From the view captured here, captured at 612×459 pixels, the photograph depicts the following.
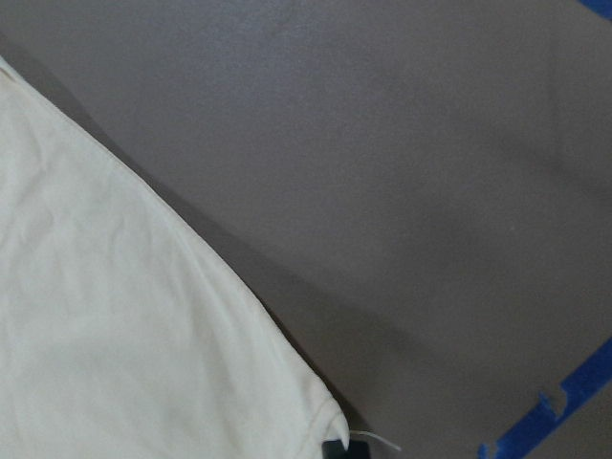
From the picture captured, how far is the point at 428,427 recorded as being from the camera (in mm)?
179

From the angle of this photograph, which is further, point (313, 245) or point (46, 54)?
point (46, 54)

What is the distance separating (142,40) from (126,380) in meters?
0.18

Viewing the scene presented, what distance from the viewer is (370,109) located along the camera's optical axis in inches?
7.76

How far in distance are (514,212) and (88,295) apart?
0.21 metres

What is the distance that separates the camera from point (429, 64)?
0.19 metres

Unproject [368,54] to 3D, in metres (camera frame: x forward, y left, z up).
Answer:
(0.199, -0.028, 0.078)

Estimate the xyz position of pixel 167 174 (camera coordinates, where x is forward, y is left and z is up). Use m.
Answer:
(0.223, 0.070, 0.027)

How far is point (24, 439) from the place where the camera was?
0.756ft

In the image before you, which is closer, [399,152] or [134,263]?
[399,152]

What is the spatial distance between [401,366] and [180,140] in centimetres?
15.0

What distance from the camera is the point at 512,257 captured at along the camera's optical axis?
0.577 ft

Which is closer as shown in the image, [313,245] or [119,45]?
[313,245]

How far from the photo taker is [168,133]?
0.739 ft

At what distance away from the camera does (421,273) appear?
0.608ft

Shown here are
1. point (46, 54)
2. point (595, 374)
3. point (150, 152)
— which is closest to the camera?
point (595, 374)

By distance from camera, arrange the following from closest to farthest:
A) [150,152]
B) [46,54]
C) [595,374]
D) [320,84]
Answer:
[595,374] → [320,84] → [150,152] → [46,54]

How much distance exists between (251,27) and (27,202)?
0.513ft

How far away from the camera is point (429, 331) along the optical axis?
0.18 m

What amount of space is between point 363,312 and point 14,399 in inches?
7.59

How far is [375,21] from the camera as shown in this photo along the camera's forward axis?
0.20m

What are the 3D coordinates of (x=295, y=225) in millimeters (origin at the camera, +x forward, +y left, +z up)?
(203, 6, 1)

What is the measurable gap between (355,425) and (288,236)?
0.09 metres
